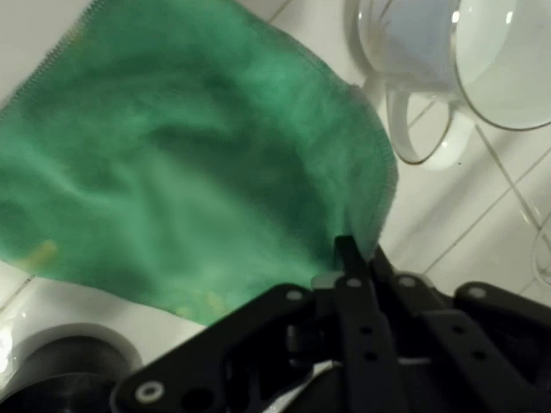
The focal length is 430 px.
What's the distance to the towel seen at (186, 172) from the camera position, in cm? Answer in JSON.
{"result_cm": 22.1}

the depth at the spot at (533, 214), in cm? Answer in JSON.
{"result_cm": 37.2}

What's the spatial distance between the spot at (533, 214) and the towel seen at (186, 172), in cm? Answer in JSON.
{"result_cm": 31.1}

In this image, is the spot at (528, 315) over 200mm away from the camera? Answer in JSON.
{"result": false}

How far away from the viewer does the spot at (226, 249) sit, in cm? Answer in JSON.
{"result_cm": 23.4}

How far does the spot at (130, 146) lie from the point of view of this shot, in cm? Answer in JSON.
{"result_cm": 22.0}

